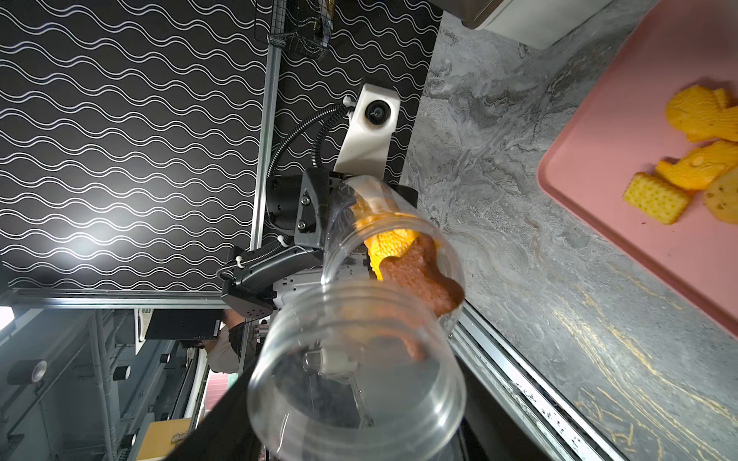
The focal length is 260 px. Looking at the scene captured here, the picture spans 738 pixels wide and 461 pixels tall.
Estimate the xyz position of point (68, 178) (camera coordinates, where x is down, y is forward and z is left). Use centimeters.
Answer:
(-9.7, 57.1, 64.1)

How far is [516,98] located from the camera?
1.396 ft

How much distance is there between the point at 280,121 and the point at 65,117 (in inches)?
17.12

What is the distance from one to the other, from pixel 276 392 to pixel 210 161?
69.4 cm

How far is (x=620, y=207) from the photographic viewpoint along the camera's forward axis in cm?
28.6

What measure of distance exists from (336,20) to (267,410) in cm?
77.9

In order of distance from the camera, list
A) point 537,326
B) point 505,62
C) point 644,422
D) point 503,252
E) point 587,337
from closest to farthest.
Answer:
point 644,422
point 587,337
point 537,326
point 503,252
point 505,62

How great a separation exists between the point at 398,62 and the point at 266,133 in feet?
1.34

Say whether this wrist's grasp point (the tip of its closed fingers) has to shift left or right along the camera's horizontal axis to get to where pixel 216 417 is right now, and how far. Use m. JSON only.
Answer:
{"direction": "left", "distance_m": 0.038}

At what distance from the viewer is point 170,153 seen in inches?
24.16

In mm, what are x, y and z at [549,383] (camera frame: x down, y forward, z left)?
(193, 338, -252)

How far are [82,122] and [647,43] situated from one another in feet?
3.07

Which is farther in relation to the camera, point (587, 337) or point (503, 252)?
point (503, 252)

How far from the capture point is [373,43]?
686 mm

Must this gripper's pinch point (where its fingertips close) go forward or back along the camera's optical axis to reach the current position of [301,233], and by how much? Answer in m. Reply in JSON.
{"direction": "forward", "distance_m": 0.130}

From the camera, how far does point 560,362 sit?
1.078 ft

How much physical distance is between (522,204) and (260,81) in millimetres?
614

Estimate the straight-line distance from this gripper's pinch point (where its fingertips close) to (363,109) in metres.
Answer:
0.18

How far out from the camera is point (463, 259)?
1.650 ft

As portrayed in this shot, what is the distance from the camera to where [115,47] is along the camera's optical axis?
524 mm

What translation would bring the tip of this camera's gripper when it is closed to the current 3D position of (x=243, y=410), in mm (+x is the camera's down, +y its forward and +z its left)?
(-3, -24, 32)

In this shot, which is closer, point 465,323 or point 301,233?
point 301,233

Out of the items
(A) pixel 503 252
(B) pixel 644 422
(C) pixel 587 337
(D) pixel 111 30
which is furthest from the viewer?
(D) pixel 111 30

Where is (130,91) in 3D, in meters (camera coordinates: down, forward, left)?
(-0.270, 0.554, 0.490)

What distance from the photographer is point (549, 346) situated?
34.2cm

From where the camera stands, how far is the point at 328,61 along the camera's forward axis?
2.198 ft

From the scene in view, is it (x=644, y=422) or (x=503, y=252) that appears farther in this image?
(x=503, y=252)
